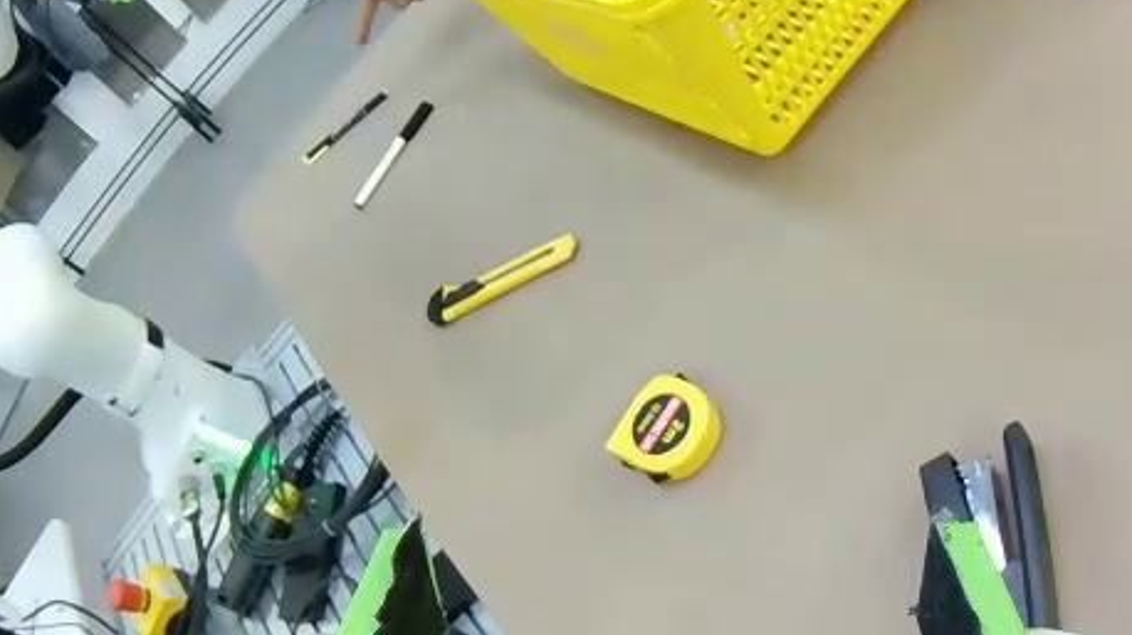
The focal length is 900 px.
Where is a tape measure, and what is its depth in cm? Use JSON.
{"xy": [671, 433], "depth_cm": 51.5}
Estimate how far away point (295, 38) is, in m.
4.08
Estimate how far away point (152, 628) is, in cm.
83.4
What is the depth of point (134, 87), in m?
3.93
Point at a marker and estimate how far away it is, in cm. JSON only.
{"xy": [423, 112], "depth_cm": 92.6}
